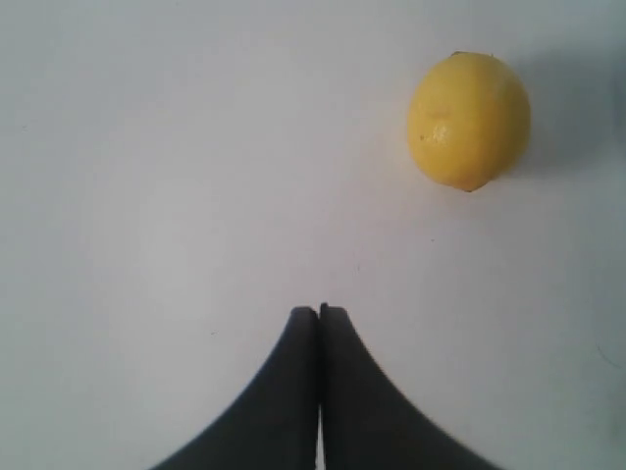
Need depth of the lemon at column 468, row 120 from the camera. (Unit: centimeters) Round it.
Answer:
Approx. 21 cm.
